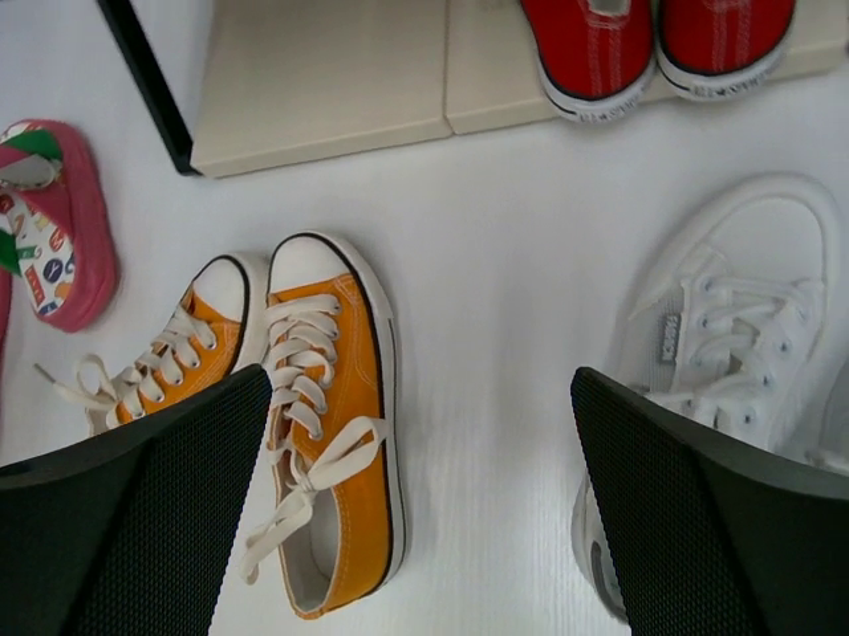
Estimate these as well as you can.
(1) Need the left-right offset of the orange canvas sneaker at [214, 337] wrt the fingertips. Give it in centimeters.
Solution: 14.9 left
(2) Euclidean distance, fingertips → the white sneaker at [726, 321]? Give it in centimeters. Just the number.
Solution: 16.5
(3) How much reach is still needed along the approach axis to get level with the orange canvas sneaker at [214, 337]? Give it in centimeters. Just the number.
Solution: 14.3
